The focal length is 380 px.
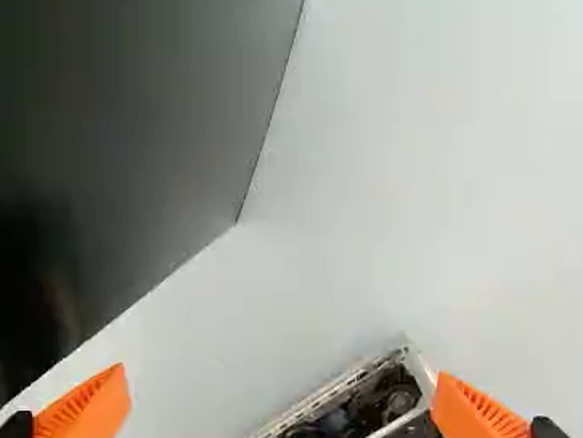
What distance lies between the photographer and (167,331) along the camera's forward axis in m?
0.883

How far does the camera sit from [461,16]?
0.787m

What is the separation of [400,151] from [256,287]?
0.416m

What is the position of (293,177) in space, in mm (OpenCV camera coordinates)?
(6, -81, 829)

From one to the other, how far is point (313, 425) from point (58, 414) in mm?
852

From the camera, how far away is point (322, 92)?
0.809 metres

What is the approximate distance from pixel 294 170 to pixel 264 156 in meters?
0.069

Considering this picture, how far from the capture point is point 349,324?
86.4 cm

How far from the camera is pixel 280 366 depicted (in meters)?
0.886

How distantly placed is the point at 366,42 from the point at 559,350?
0.784m

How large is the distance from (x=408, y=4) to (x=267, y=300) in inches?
24.99

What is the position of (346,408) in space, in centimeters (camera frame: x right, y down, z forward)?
(13.3, 44.5, 84.0)

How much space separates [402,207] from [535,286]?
344 mm

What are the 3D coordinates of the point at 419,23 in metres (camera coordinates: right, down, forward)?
(0.238, -0.352, 0.791)

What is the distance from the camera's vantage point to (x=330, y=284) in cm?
85.4

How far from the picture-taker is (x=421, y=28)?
79.1cm

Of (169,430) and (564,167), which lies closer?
(564,167)

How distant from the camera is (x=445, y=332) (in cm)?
85.2

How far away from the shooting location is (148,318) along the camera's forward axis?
88.1 cm
